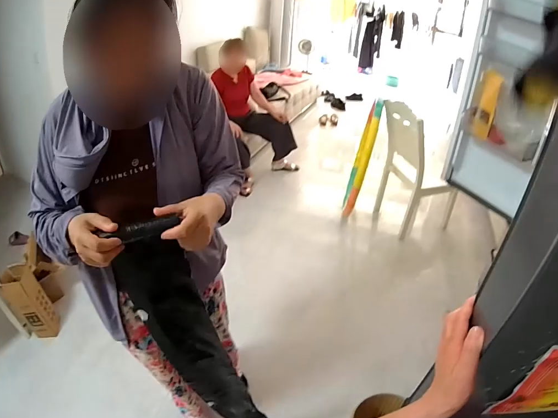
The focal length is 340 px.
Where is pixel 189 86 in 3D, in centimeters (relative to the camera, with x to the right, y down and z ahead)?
(-20.0, -25.9, 67.9)

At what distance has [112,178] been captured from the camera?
2.111 ft

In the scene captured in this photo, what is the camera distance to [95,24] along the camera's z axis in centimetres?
42.8

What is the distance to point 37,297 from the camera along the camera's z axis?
153.0 cm

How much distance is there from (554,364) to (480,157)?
1.040 meters

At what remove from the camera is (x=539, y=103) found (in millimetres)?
183

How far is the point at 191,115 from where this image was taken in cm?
69.9

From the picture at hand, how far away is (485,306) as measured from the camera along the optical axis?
0.329 metres

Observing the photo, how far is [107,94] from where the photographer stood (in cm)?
51.1

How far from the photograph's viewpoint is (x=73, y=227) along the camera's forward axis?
49.0cm

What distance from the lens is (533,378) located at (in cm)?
30.7

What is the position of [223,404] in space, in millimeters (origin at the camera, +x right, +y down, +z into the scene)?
(-205, 618, 954)

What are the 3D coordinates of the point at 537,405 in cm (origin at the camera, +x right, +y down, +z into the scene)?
(38.8, 31.7, 35.0)
